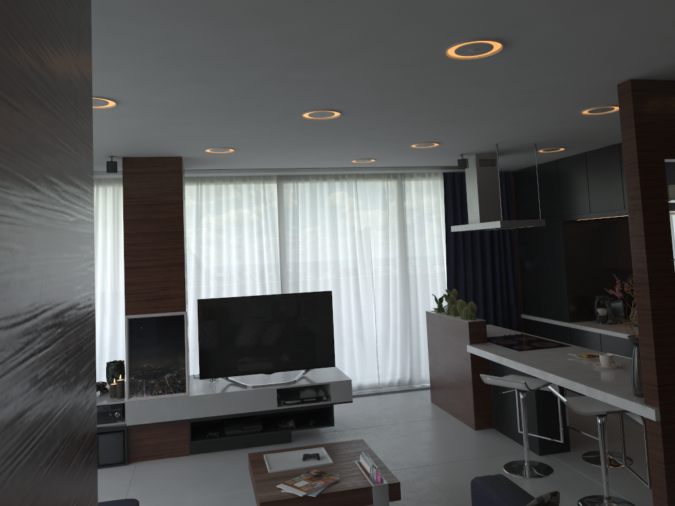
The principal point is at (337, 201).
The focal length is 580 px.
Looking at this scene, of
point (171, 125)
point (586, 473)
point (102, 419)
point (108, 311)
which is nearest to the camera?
point (171, 125)

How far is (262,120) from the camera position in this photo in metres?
3.86

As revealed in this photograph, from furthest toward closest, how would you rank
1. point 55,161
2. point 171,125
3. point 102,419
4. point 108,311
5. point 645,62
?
1. point 108,311
2. point 102,419
3. point 171,125
4. point 645,62
5. point 55,161

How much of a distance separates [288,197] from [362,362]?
2.11 meters

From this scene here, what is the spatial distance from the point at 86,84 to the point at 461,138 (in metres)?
4.22

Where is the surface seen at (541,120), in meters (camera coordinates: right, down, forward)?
(1.49, -0.59, 4.26)

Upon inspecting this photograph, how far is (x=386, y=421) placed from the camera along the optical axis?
5616mm

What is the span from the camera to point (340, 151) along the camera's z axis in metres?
5.26

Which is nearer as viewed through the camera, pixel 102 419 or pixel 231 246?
pixel 102 419

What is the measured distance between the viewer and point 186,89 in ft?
10.00

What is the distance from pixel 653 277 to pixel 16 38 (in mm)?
3338

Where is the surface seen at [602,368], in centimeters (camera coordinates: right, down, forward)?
(186, 118, 409)

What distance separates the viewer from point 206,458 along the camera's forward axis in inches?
190

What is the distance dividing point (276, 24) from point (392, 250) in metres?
5.06

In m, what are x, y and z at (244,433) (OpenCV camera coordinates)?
(-0.80, 2.00, 5.00)

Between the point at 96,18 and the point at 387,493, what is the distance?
2853mm

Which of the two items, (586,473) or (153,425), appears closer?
(586,473)

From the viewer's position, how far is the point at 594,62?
114 inches

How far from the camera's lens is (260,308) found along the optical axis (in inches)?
209

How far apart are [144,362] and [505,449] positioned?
3057 millimetres

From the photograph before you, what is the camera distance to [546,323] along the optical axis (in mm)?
6732

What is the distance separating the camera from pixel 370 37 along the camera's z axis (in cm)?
241

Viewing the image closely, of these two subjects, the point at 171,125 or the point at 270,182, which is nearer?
the point at 171,125
